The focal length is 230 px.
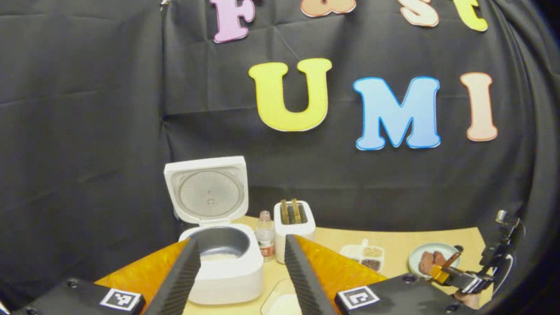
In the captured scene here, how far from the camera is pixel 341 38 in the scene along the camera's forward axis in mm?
775

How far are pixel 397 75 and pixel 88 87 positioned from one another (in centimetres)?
128.5

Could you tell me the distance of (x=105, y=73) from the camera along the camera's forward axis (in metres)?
0.727

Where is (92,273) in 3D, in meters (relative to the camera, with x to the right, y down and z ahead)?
(-0.810, 0.649, 0.627)

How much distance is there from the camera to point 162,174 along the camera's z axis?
3.622 feet

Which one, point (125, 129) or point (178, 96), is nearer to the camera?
point (125, 129)

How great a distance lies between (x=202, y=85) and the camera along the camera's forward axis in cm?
101.5

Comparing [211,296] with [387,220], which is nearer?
[211,296]

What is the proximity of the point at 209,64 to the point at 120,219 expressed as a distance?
979 millimetres

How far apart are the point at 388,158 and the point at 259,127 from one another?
1.911ft

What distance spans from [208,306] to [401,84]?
1.080 metres

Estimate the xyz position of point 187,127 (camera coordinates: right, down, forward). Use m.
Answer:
(-0.475, -0.174, 1.077)

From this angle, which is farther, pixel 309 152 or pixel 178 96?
pixel 178 96

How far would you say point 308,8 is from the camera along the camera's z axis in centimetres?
78.2

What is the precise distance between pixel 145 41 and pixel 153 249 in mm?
1331

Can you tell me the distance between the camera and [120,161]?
852 mm

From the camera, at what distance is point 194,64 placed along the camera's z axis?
100.9 centimetres

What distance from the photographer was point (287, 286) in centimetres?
59.7

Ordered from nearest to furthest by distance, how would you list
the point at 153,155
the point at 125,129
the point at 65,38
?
1. the point at 65,38
2. the point at 125,129
3. the point at 153,155

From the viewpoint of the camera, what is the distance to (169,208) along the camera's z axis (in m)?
1.139

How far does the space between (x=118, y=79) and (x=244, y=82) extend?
2.022 ft

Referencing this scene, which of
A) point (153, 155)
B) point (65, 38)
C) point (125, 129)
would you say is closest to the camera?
point (65, 38)

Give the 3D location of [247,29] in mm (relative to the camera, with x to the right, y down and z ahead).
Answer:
(-132, -687, 898)
